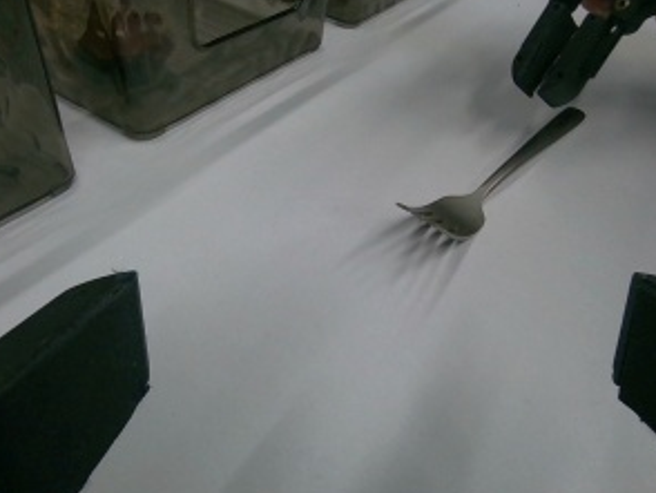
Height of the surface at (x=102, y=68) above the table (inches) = 1.2
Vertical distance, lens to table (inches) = 5.4
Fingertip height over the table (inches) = 2.0
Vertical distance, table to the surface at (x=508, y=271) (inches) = 0.0
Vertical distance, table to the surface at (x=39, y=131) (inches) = 1.1
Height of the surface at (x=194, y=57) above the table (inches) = 1.1
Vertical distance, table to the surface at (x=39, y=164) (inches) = 0.6
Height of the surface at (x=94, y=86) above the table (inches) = 0.7
